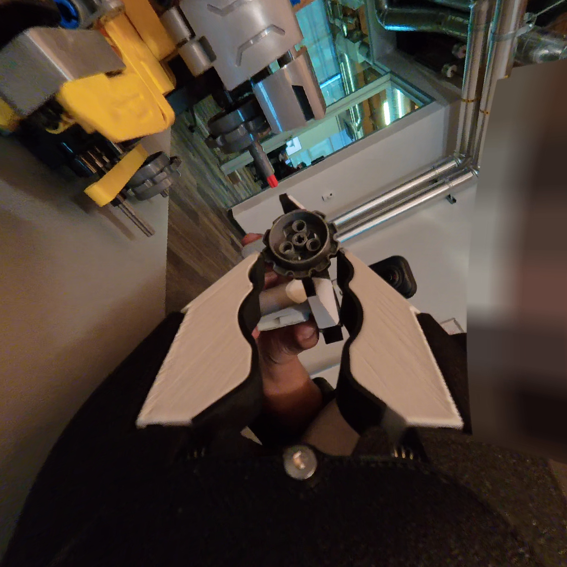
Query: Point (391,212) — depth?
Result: Roughly 288.0 centimetres.
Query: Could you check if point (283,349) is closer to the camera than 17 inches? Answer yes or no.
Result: yes
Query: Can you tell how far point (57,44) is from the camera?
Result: Close to 5.9 centimetres.
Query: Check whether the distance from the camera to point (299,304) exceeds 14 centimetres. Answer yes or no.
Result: yes
